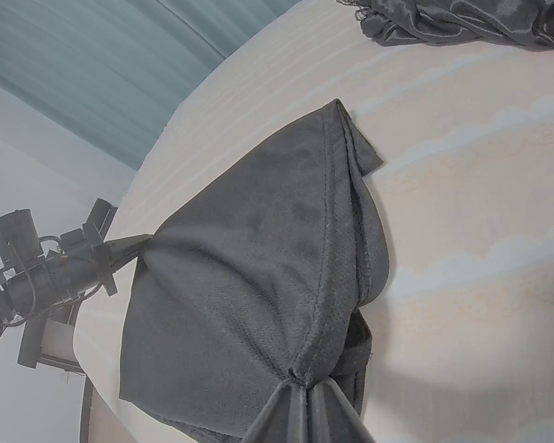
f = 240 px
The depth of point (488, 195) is 9 centimetres.
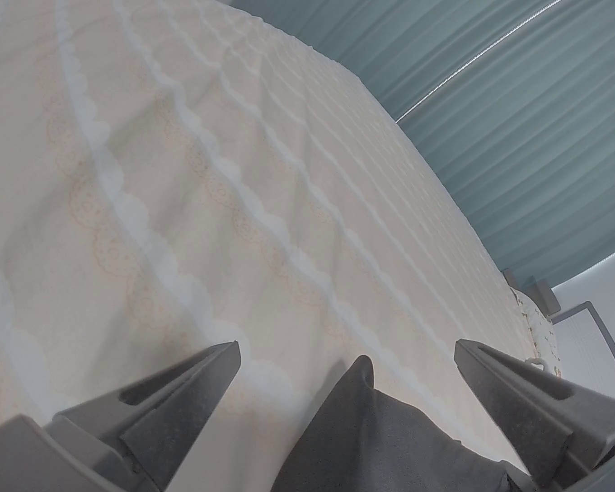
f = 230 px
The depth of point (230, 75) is 22 centimetres.
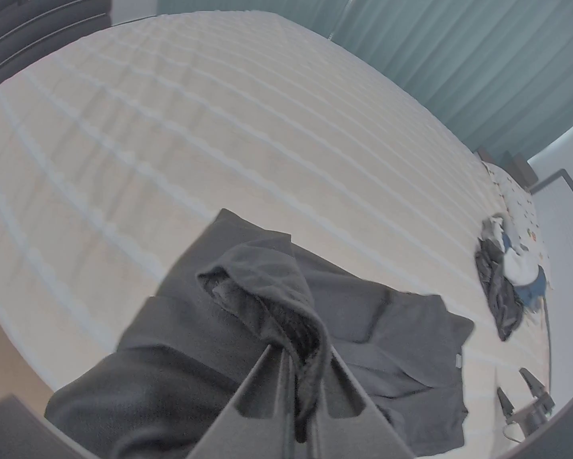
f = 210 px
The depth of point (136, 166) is 21 centimetres.
